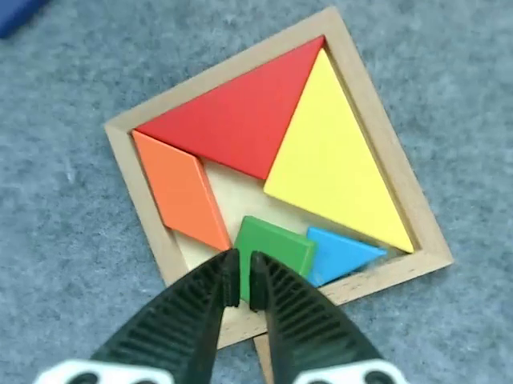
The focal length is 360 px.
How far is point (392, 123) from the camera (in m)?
0.161
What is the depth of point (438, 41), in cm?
15.8
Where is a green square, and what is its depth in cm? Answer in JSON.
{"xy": [276, 244], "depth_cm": 15.6}
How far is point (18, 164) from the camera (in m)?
0.194
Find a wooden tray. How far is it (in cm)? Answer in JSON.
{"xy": [364, 96], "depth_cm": 15.5}
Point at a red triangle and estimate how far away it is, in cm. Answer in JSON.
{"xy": [232, 111], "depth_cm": 16.4}
